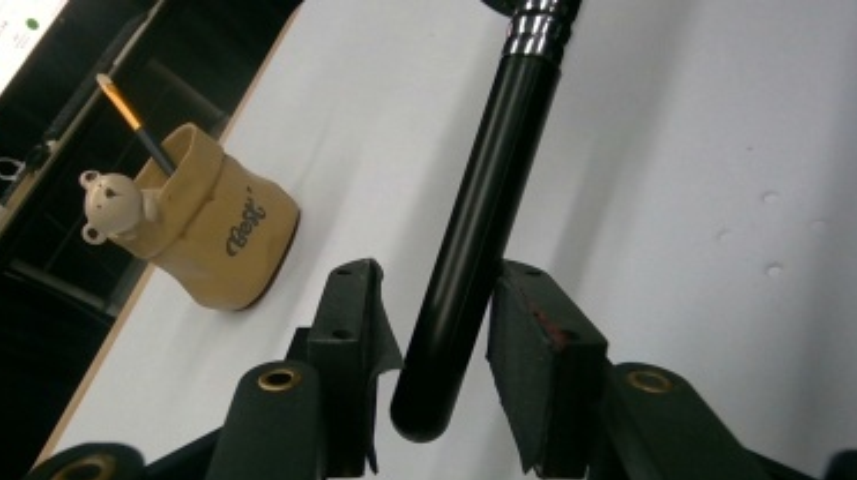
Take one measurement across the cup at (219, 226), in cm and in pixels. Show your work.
Actual size ≈ 10.4 cm
Opposite edges: (132, 178), (283, 262)
Size in pixels = √((283 - 132)² + (262 - 178)²) = 173 px
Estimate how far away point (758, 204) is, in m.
0.135
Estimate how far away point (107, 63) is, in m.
1.315
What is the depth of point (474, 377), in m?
0.167
